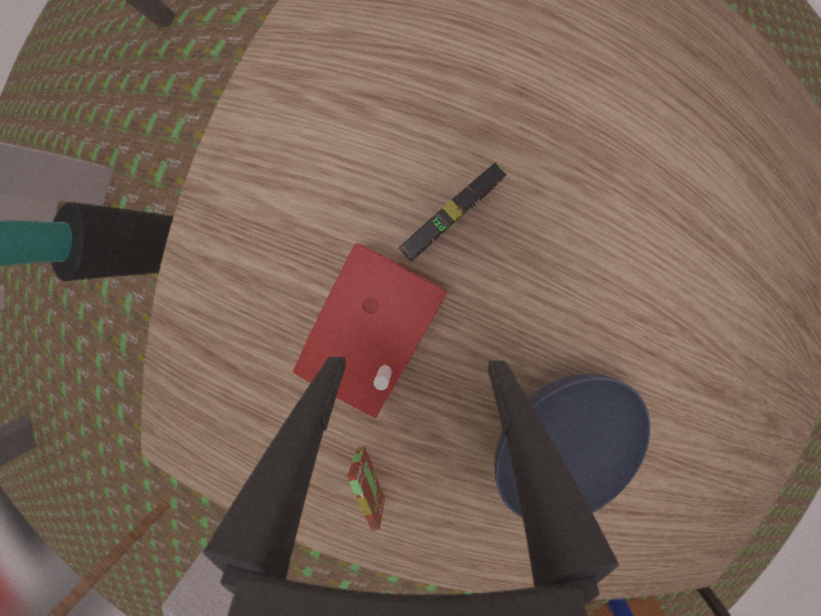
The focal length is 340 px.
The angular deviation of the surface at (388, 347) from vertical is 90°.
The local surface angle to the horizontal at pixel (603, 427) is 35°.
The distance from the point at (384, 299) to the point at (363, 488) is 5.6 inches.
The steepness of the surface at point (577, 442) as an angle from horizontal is 0°.
